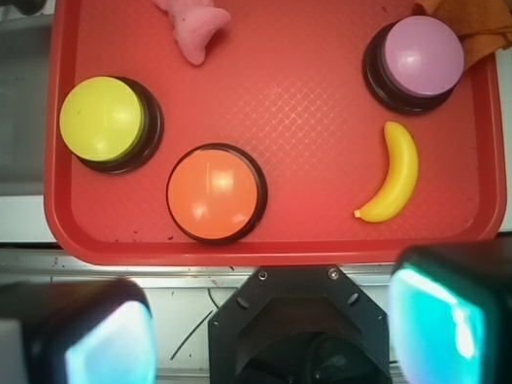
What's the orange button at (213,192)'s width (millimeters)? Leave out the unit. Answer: 82
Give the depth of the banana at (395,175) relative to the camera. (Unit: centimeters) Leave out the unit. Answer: 27.2
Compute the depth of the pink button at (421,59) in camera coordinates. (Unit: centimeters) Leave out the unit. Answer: 26.1
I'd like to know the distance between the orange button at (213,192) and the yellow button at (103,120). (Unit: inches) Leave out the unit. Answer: 4.3
